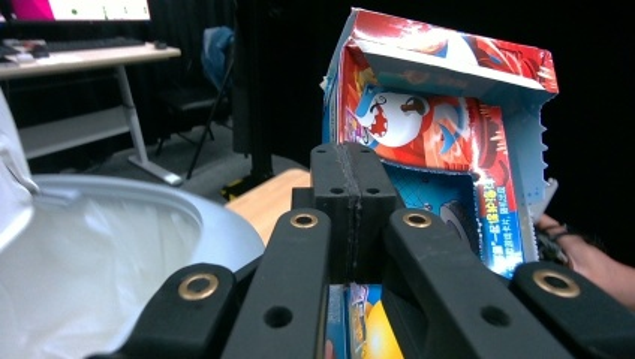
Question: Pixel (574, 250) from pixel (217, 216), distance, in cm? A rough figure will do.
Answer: 41 centimetres.

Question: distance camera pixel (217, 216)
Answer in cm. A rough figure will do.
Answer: 17 centimetres.

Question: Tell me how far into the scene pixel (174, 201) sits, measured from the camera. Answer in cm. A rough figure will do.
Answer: 19 centimetres.

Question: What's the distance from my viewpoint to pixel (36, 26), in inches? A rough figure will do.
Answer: 60 inches.

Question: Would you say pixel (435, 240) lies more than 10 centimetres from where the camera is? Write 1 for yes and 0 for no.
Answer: 0

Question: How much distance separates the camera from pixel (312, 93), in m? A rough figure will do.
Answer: 1.55 metres.

